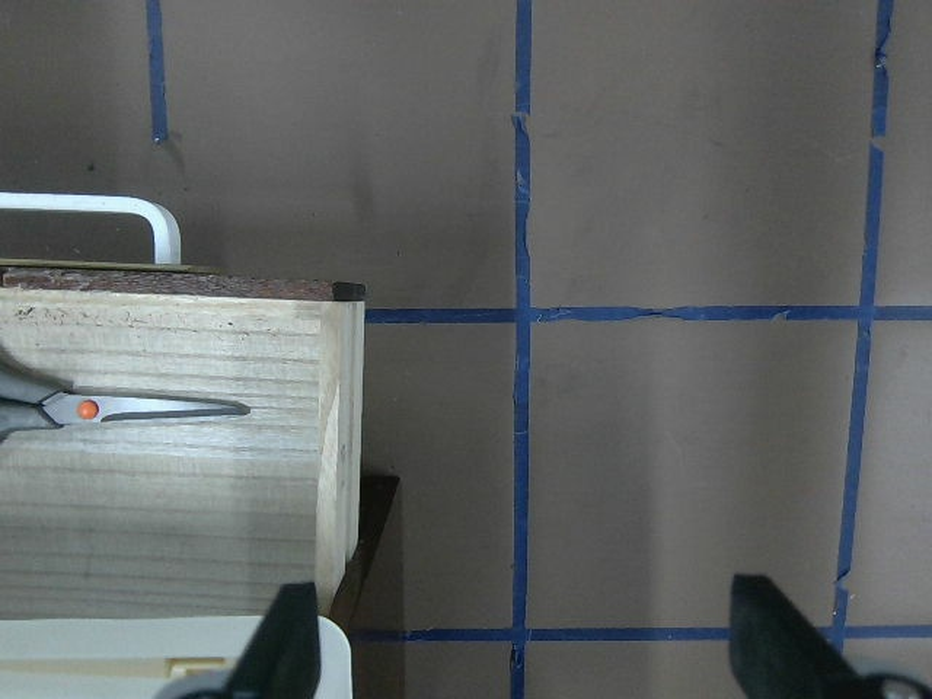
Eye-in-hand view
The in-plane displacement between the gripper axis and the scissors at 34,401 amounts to 24 cm to the left and 1 cm up.
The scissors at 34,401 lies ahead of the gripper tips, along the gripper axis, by 19 cm.
